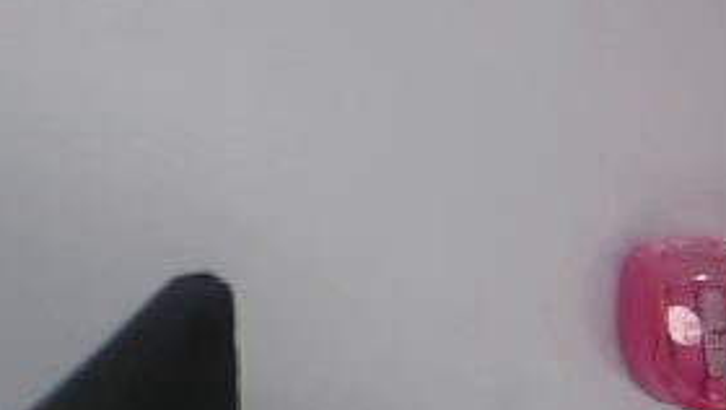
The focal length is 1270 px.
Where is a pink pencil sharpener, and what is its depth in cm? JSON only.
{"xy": [690, 291], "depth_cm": 30.3}
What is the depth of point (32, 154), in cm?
27.4
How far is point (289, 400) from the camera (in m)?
0.286
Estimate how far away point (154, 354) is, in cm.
10.0
